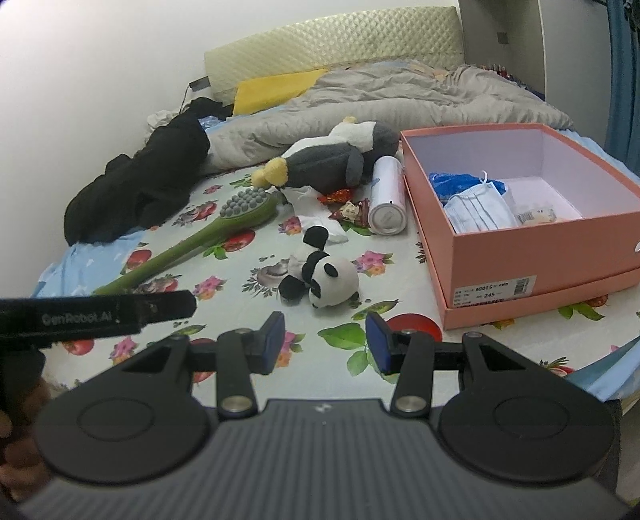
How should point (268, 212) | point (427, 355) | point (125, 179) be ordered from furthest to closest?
point (125, 179)
point (268, 212)
point (427, 355)

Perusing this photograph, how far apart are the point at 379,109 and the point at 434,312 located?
618 millimetres

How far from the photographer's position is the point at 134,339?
0.36 m

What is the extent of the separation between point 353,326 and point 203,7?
239.3 cm

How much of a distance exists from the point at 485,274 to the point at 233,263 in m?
0.38

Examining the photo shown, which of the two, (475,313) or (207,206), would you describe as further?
(207,206)

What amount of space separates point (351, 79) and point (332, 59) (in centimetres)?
85.5

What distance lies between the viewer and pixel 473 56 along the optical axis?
1.58m

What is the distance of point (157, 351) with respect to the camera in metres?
0.07

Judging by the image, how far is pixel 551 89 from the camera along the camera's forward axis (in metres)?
1.28

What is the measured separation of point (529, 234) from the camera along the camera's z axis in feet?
0.69

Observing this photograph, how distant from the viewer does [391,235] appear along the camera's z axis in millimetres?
450

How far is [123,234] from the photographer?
2.174ft

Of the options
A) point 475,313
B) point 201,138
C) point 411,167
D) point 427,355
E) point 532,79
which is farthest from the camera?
point 532,79

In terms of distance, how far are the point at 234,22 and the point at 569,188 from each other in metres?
2.23

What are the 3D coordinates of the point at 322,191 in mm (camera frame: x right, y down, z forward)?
(-4, -101, 525)

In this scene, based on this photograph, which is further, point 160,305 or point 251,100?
point 251,100

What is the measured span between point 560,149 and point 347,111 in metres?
0.56

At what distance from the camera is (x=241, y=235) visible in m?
0.54

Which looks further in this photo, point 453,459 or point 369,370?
point 369,370

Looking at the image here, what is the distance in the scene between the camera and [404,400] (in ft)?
0.19

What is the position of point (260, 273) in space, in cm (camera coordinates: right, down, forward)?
(-9.7, 3.9, 43.9)

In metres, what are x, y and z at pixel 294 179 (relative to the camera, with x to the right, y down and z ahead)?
(-0.053, -0.116, 0.498)
